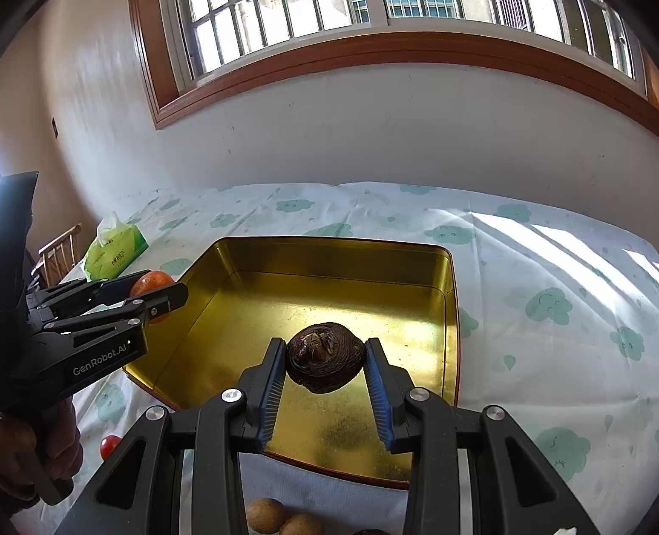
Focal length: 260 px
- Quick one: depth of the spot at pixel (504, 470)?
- I'd estimate 3.9cm.
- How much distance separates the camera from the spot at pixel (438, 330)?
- 19.6cm.
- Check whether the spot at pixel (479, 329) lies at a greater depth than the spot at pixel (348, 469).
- Yes
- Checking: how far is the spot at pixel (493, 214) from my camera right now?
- I'd estimate 31.5cm.
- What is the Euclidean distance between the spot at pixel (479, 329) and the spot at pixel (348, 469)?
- It comes to 14.9cm.
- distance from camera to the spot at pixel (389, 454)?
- About 12.9cm from the camera.
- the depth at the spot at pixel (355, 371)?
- About 10.9cm.
